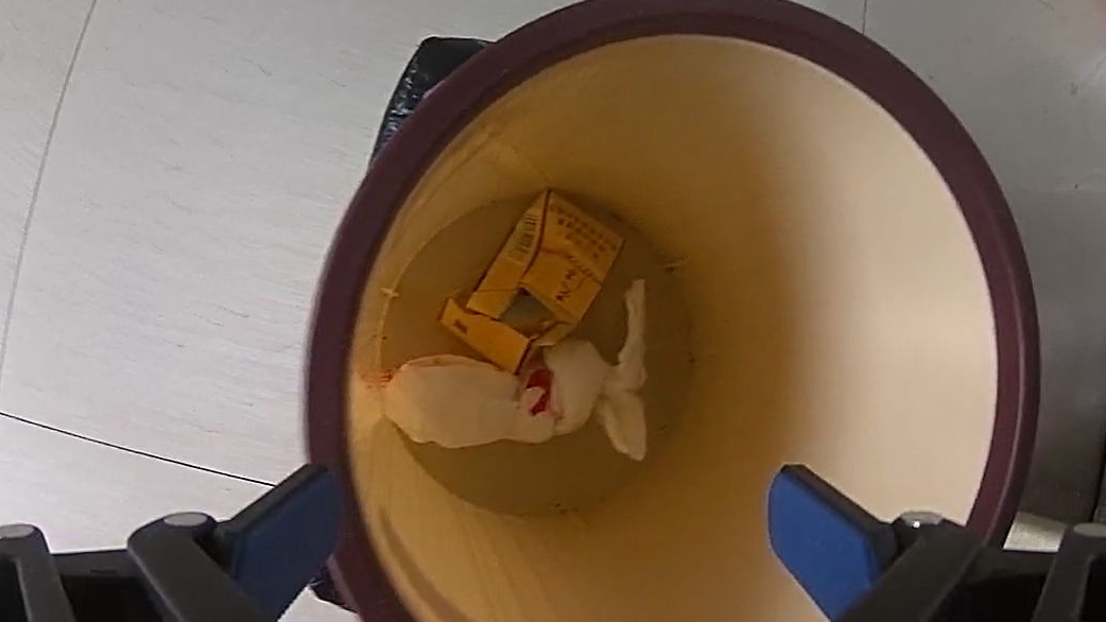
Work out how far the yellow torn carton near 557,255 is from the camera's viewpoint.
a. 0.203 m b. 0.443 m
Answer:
b
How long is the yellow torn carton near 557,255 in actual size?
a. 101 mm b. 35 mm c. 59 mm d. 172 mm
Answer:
a
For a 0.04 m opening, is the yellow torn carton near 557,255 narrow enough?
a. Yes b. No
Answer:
b
